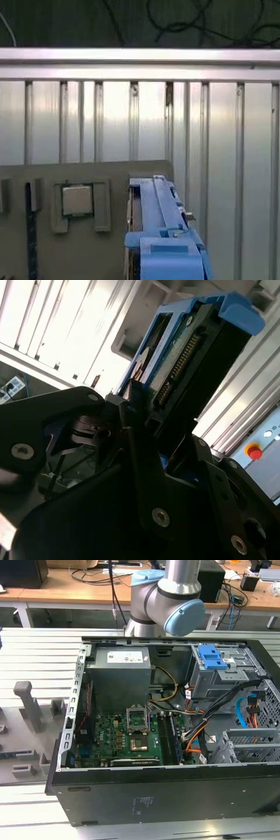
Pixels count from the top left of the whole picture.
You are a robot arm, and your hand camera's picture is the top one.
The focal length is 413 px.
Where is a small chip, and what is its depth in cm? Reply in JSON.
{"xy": [78, 200], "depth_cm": 45.0}
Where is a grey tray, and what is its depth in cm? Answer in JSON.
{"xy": [15, 221], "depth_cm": 46.0}
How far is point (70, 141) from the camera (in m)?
0.468
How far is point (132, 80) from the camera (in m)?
0.469
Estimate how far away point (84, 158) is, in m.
0.467
